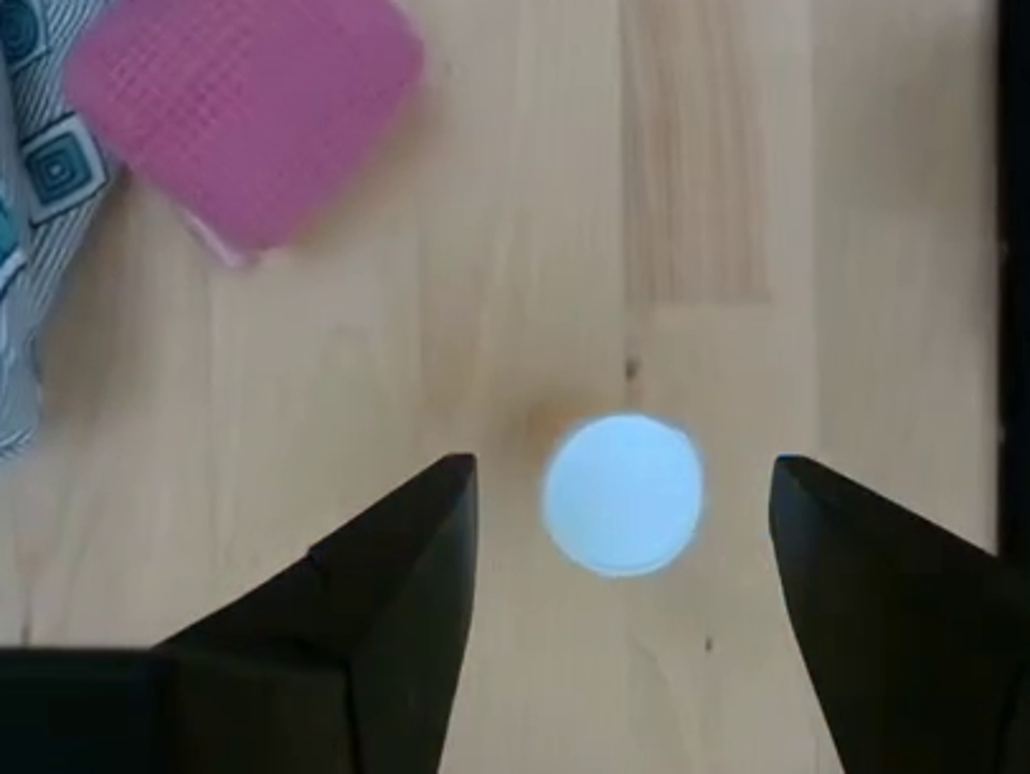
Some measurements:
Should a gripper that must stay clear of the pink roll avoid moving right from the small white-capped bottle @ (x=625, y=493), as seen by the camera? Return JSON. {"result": "no"}
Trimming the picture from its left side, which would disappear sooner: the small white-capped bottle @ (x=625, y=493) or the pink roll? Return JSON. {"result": "the pink roll"}
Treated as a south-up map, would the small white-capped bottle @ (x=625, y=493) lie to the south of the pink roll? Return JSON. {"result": "no"}
